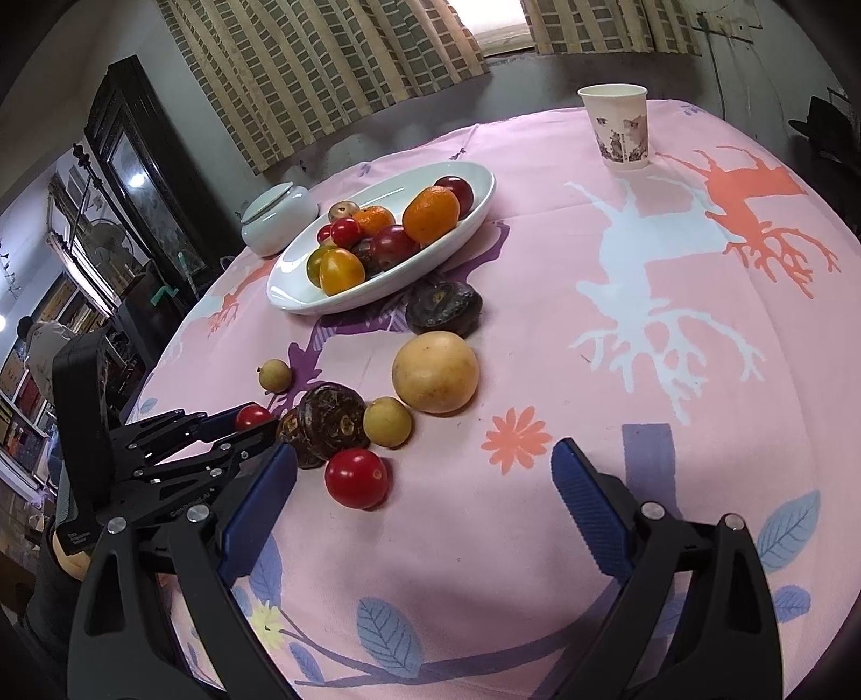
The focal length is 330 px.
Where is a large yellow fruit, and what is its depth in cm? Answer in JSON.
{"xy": [435, 370], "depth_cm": 16.0}
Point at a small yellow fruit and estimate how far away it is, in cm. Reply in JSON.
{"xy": [387, 424], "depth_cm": 16.3}
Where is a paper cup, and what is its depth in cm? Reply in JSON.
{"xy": [617, 107], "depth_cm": 19.9}
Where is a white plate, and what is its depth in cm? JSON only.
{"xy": [291, 290], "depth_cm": 32.0}
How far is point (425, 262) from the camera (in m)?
0.226
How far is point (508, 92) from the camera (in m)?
0.726
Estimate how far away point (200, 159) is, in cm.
106.2
